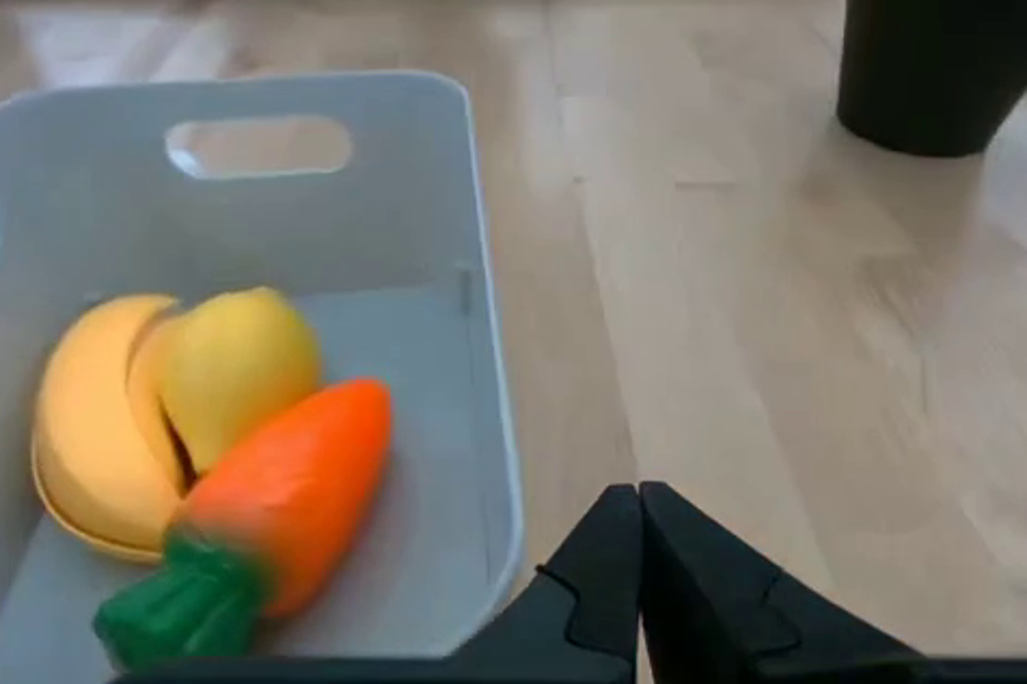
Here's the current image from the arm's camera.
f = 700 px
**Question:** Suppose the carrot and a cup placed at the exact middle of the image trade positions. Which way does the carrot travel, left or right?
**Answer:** right

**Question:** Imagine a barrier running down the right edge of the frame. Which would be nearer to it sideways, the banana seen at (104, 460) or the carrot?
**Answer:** the carrot

